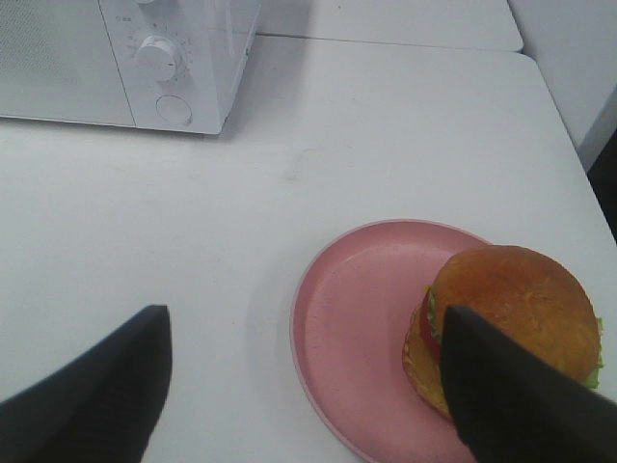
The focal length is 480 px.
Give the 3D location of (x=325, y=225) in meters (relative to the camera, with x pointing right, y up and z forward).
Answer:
(0.016, -0.012, 0.458)

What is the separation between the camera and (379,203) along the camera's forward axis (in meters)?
0.481

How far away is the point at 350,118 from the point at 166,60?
22.6 cm

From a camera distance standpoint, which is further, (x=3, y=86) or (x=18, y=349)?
(x=3, y=86)

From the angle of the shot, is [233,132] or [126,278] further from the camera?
[233,132]

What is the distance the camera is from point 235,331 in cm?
38.1

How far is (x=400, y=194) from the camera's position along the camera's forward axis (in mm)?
490

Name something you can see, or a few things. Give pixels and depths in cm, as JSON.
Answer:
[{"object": "plate", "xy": [357, 338], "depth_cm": 37.5}, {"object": "burger", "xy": [506, 322], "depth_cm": 28.1}, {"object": "microwave", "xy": [125, 58], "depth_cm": 45.8}]

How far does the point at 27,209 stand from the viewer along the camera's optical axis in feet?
1.511

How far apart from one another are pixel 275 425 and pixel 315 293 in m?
0.105

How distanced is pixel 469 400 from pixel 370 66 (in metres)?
0.600

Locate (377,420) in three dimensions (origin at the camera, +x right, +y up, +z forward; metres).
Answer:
(0.047, -0.143, 0.334)

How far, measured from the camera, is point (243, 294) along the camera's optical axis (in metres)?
0.404

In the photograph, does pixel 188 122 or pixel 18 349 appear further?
pixel 188 122

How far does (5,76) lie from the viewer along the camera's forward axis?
486 mm

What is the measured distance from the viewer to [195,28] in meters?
0.430

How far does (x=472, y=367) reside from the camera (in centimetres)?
10.3

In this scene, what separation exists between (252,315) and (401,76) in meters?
0.398
